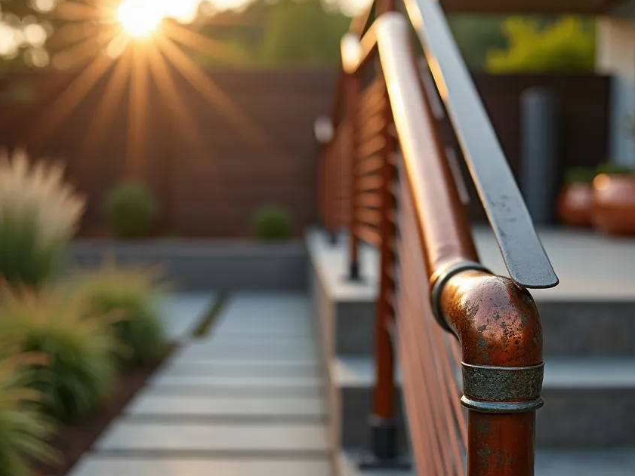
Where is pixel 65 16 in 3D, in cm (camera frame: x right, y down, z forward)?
(-466, -409, 1444)

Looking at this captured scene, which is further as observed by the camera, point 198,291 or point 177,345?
point 198,291

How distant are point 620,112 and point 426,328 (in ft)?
23.5

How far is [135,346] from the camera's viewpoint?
12.7ft

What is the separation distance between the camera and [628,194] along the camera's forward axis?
14.7 ft

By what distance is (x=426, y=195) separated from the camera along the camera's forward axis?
1.01 m

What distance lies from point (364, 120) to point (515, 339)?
1.98 m

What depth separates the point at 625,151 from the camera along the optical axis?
7050mm

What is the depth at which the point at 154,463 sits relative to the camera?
2.32 meters

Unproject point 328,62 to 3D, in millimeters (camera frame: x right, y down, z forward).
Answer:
(401, -6201, 27438)

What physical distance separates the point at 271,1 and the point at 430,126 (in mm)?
38387

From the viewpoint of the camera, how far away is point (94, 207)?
8.84 meters

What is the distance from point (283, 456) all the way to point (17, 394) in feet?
3.13

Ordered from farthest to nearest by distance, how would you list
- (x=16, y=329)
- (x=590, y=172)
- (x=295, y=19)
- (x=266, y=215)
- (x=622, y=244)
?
1. (x=295, y=19)
2. (x=266, y=215)
3. (x=590, y=172)
4. (x=622, y=244)
5. (x=16, y=329)

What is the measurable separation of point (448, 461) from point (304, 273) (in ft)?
20.0

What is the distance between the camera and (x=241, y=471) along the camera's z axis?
7.42 feet

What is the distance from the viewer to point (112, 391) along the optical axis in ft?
10.5

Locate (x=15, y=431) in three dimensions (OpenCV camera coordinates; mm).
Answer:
(-938, 601, 2410)

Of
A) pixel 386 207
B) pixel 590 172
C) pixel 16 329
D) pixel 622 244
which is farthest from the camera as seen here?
pixel 590 172

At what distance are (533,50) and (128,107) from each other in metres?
5.32

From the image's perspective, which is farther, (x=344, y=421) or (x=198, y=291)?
(x=198, y=291)

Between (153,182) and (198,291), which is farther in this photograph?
(153,182)

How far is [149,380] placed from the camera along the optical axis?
3553 mm
